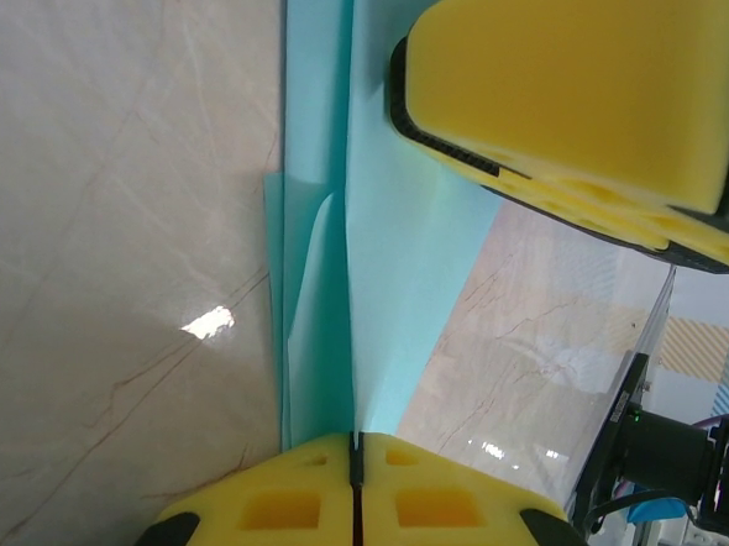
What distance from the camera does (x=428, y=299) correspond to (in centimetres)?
11.2

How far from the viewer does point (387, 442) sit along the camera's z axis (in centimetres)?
8.3

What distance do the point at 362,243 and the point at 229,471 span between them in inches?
1.71

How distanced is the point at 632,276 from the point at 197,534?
0.370 m

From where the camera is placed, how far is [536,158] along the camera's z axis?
0.059 metres

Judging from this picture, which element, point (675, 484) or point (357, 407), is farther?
point (675, 484)

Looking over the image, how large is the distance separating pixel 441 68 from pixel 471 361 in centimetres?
9.8

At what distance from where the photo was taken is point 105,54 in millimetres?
49

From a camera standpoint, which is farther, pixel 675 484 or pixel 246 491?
pixel 675 484

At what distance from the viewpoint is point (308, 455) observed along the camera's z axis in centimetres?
7.9

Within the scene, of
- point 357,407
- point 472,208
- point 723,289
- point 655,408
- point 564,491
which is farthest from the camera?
point 655,408

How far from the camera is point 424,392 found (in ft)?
0.405

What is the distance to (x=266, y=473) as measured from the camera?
7.2 centimetres

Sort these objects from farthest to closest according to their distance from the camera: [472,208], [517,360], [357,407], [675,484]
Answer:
[675,484] > [517,360] > [472,208] > [357,407]

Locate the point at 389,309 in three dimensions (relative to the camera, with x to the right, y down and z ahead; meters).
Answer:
(0.005, 0.007, 0.099)

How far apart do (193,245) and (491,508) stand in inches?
2.02

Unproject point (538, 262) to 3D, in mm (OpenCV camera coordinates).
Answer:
(63, -4, 176)

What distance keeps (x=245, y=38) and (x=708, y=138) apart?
54 millimetres

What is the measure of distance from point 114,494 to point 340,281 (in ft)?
0.150

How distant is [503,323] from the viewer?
0.160 m

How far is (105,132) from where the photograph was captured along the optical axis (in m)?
0.050

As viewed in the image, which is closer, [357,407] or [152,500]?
[152,500]

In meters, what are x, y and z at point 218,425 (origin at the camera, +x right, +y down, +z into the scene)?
(-0.022, 0.023, 0.071)
